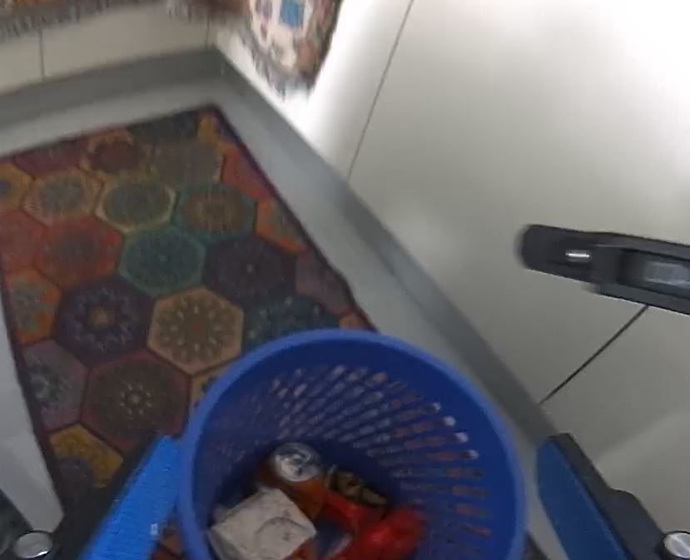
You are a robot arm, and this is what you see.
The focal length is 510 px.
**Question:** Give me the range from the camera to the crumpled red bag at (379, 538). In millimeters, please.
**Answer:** Approximately 406 mm.

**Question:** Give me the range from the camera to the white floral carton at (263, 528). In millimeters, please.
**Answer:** Approximately 398 mm.

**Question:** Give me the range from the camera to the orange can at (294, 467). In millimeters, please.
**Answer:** Approximately 447 mm.

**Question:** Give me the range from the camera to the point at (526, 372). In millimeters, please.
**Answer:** Approximately 538 mm.

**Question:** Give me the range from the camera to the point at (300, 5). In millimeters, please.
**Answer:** Approximately 599 mm.

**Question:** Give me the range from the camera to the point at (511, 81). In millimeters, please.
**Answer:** Approximately 442 mm.

